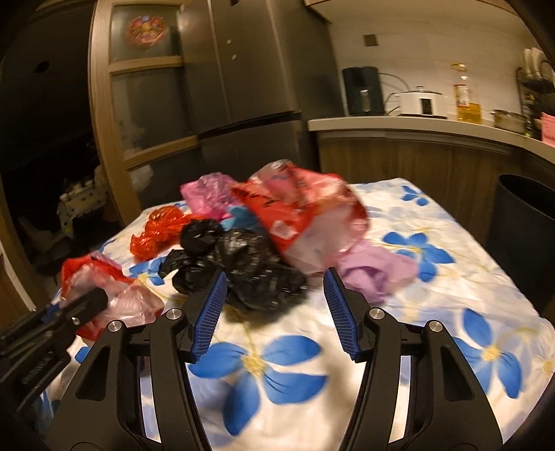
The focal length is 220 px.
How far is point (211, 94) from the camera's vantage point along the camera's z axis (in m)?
0.953

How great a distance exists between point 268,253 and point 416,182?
82.2cm

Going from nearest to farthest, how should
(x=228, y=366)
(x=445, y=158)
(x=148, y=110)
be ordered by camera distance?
(x=228, y=366), (x=445, y=158), (x=148, y=110)

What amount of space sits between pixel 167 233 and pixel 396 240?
13.22 inches

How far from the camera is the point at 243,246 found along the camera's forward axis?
16.4cm

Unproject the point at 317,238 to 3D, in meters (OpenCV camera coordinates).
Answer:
(0.036, 0.012, 0.190)

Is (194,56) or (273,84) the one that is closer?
(273,84)

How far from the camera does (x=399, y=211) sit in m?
0.335

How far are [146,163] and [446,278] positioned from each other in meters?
1.320

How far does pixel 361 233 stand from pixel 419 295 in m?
0.088

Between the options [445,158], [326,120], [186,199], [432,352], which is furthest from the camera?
[326,120]

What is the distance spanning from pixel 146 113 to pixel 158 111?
0.093 m

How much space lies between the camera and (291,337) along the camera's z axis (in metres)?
0.156

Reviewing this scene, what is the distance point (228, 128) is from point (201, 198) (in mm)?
822

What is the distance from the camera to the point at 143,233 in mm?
295

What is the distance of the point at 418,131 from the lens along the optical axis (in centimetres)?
62.6

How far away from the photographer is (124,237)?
0.374 metres

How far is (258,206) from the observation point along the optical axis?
19.3 centimetres

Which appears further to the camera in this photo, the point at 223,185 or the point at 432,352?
the point at 223,185

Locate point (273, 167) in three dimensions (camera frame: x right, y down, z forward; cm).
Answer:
(-0.4, -6.9, 24.7)

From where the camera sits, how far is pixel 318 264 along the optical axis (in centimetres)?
19.2

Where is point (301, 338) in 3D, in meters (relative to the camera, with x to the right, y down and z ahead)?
(0.019, 0.091, 0.153)

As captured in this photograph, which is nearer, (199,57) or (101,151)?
(101,151)
